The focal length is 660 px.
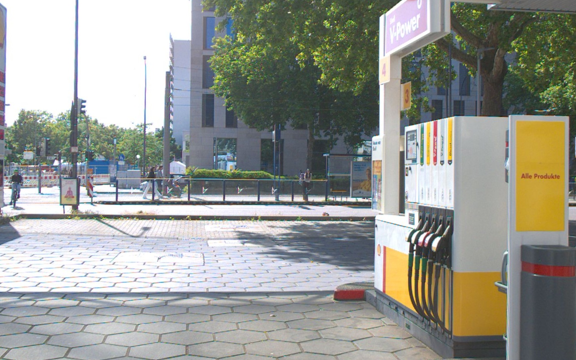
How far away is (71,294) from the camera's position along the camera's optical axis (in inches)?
327

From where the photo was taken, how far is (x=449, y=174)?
18.2 feet

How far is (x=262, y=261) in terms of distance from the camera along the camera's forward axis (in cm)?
1178

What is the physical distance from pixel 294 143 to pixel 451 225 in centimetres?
6603

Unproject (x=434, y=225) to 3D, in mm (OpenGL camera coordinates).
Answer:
(1287, -382, -5872)

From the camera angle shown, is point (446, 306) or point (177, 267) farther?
point (177, 267)

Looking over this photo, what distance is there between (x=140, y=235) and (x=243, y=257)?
4.63m

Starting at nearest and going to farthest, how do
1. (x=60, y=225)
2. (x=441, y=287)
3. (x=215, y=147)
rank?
(x=441, y=287)
(x=60, y=225)
(x=215, y=147)

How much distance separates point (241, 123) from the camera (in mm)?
70717

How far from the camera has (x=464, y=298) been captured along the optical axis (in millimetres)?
5322

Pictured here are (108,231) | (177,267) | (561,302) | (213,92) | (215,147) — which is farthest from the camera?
(215,147)

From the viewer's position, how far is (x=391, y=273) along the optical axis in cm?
716

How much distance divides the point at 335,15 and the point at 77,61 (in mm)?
9268

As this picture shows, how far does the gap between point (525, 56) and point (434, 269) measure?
30.0 metres

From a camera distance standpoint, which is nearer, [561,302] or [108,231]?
[561,302]

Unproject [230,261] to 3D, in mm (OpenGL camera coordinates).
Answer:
(-1008, -1370, -11781)

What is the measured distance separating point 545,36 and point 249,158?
144 feet

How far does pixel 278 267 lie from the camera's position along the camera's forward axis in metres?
10.9

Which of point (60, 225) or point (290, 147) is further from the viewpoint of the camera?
point (290, 147)

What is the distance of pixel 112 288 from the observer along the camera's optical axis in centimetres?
881

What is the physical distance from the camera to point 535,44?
32620mm

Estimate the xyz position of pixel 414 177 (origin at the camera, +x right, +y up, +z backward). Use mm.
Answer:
(1210, 23, -6381)

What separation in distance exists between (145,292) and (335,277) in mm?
2980
